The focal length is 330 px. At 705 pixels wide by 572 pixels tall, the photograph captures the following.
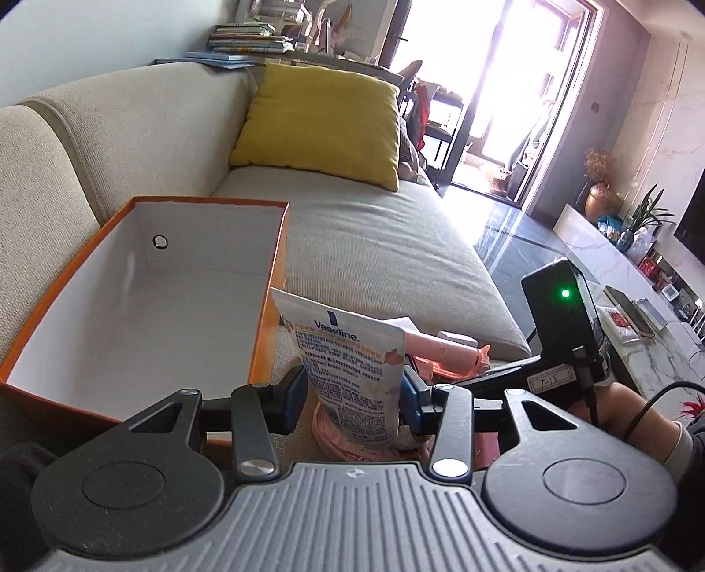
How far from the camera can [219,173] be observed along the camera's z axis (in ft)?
2.160

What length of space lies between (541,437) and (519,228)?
2694 millimetres

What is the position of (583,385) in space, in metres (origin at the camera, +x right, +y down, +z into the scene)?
(0.152, 0.061, 0.174)

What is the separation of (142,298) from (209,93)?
1.523 feet

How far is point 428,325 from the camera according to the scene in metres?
0.487

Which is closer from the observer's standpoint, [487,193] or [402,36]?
[402,36]

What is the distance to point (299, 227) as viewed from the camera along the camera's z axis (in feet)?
1.950

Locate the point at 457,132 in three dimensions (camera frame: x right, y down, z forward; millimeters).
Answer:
(813, -1279, 2302)

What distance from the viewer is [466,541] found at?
40mm

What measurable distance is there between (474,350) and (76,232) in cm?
46.6

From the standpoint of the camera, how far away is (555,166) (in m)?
2.355

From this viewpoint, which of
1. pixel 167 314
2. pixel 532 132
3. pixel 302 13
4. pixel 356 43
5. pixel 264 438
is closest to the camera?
pixel 264 438

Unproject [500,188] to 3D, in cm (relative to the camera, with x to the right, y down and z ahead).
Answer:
(148.3, -107.1, 299.5)

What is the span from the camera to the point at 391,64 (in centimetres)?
198.9

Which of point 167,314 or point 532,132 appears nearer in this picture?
point 167,314

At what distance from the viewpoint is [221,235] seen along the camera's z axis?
16.16 inches

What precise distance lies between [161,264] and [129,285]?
0.223ft

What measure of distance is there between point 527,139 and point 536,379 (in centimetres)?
355.3

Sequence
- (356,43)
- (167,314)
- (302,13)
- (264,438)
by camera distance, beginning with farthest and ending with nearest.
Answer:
(356,43)
(302,13)
(167,314)
(264,438)

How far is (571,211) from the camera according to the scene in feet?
7.841

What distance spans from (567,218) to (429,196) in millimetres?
2301

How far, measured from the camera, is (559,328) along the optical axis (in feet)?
0.615

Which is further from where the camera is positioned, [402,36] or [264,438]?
[402,36]
